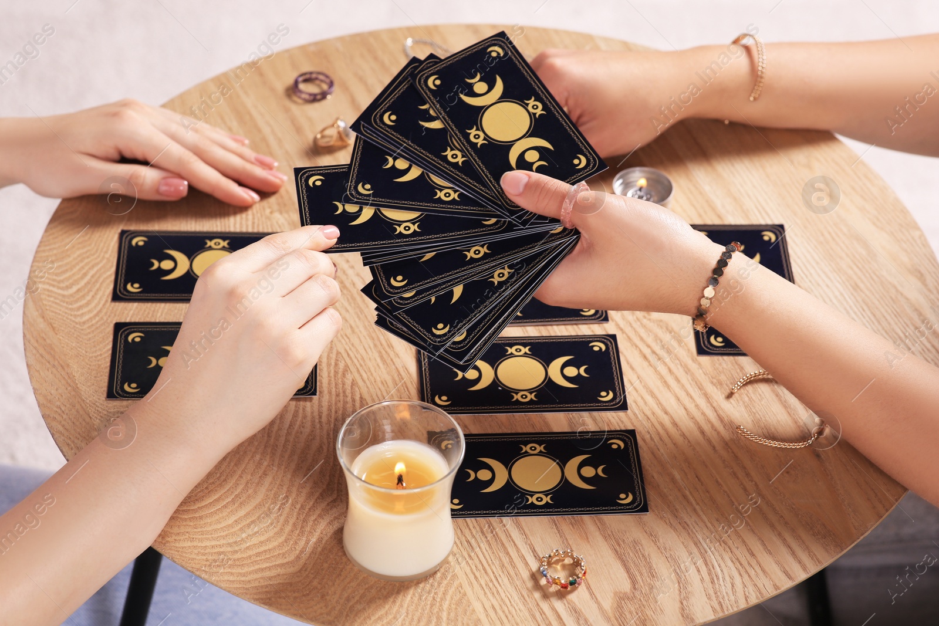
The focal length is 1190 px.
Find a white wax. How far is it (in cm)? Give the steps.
Pixel: (398, 528)
Edges: (397, 577), (401, 440)
Size in pixels = sqrt((401 - 397)^2 + (577 - 440)^2) = 137 px
Actual size: about 6.8 cm
Depth = focal length * actual size / size in pixels = 1190 * 6.8 / 137 = 59.1 cm
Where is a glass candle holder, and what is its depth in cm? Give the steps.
Pixel: (400, 488)
Edges: (397, 578), (402, 400)
Size in pixels = sqrt((402 - 397)^2 + (578 - 400)^2) = 178 px
Actual size: about 9.0 cm
Depth = focal length * actual size / size in pixels = 1190 * 9.0 / 178 = 60.2 cm
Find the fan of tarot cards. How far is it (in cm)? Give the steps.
Pixel: (452, 195)
Edges: (418, 347), (494, 34)
Size in pixels = sqrt((494 - 418)^2 + (347 - 34)^2) = 322 px
Actual size: about 18.5 cm
Depth = focal length * actual size / size in pixels = 1190 * 18.5 / 322 = 68.4 cm
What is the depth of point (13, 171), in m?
0.78
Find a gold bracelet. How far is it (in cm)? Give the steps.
Pixel: (766, 440)
Edges: (733, 384), (807, 447)
Size in pixels = sqrt((807 - 733)^2 + (447 - 384)^2) = 97 px
Actual size: about 5.5 cm
Depth = focal length * actual size / size in pixels = 1190 * 5.5 / 97 = 67.5 cm
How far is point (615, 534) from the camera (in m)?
0.63
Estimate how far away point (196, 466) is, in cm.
61.9
